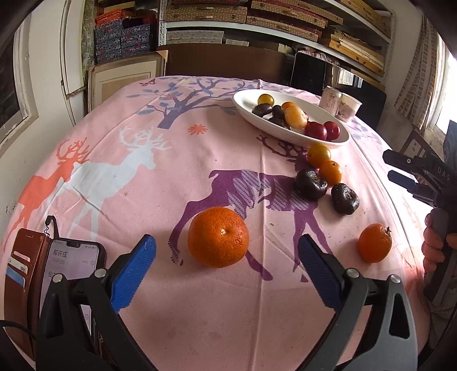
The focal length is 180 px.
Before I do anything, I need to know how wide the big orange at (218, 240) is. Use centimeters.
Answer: 4.3 centimeters.
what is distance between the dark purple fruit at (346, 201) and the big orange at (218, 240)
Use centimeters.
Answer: 16.2 centimeters.
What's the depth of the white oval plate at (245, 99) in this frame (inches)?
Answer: 14.0 inches.
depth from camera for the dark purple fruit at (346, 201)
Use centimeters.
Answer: 17.4 centimeters.
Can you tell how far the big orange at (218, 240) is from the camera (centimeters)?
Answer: 11.2 centimeters.
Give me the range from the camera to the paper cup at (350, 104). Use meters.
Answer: 0.388 meters.
